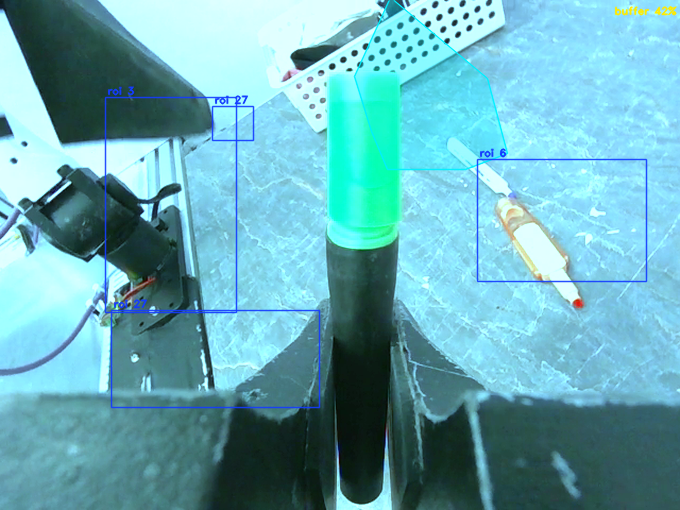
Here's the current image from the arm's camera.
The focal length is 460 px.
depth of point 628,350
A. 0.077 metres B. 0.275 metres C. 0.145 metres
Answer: B. 0.275 metres
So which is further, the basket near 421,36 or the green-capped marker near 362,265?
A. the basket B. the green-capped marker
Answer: A. the basket
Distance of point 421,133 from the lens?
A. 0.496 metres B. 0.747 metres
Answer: A. 0.496 metres
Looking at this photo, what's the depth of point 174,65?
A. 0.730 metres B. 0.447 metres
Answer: A. 0.730 metres
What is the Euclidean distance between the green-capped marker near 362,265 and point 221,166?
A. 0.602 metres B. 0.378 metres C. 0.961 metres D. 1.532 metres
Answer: A. 0.602 metres
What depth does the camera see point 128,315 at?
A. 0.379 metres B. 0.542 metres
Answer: B. 0.542 metres
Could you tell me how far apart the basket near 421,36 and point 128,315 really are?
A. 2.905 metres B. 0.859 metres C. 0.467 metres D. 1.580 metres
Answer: C. 0.467 metres
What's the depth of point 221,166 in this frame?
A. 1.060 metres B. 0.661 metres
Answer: B. 0.661 metres
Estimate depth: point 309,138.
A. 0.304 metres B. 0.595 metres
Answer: B. 0.595 metres
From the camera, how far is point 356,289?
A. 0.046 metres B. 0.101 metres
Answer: B. 0.101 metres
